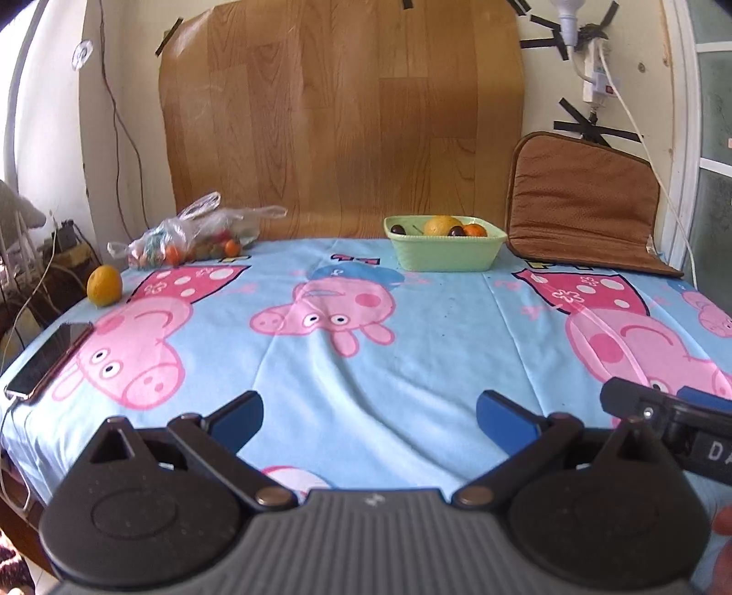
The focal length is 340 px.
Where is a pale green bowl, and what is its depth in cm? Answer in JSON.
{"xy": [445, 251], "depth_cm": 45.1}
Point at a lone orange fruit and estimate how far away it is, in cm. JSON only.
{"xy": [104, 286], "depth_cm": 39.9}
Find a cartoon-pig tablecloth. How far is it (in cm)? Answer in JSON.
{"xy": [434, 328], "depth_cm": 34.1}
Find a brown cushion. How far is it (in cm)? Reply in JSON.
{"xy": [580, 202], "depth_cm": 57.8}
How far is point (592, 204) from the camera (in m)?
0.575
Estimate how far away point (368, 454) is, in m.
0.215
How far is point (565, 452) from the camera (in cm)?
7.3
